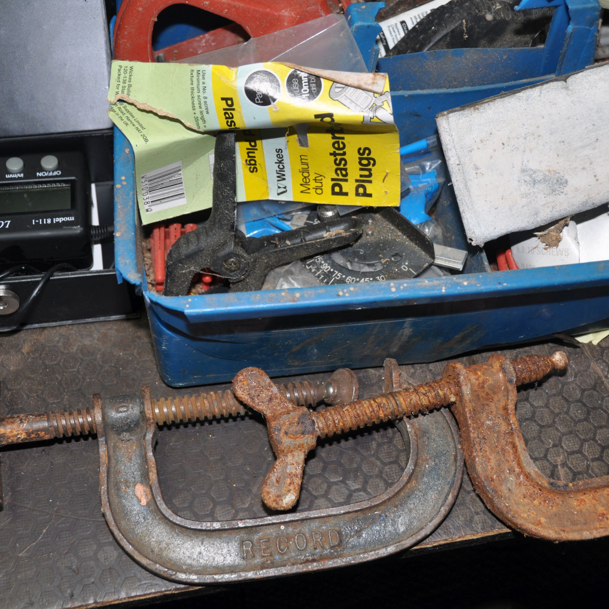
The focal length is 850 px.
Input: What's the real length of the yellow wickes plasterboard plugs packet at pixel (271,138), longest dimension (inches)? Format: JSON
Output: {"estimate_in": 4.8}
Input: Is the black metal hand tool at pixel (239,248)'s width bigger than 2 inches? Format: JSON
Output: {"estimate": true}
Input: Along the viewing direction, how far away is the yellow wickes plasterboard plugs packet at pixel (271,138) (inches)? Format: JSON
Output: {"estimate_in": 14.6}
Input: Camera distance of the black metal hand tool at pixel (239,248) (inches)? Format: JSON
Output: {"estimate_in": 14.0}
